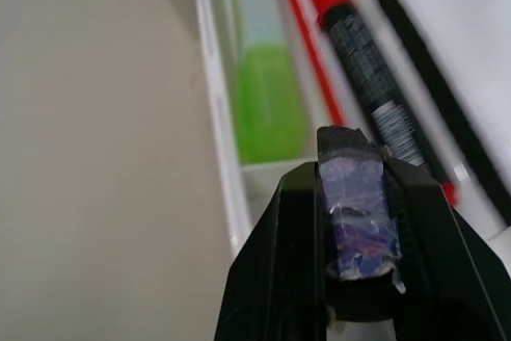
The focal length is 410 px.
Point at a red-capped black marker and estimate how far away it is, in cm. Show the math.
Position in the image: (394, 124)
Endpoints: (358, 100), (394, 81)
Span in the image = √((394 - 358)² + (100 - 81)²) = 41 px
Physical span ≈ 1.7 cm
Distance = focal length · physical span / span in the image = 410 · 1.7 / 41 = 17.0 cm
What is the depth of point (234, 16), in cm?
18.3
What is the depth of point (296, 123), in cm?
14.9
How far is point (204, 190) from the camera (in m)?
0.141
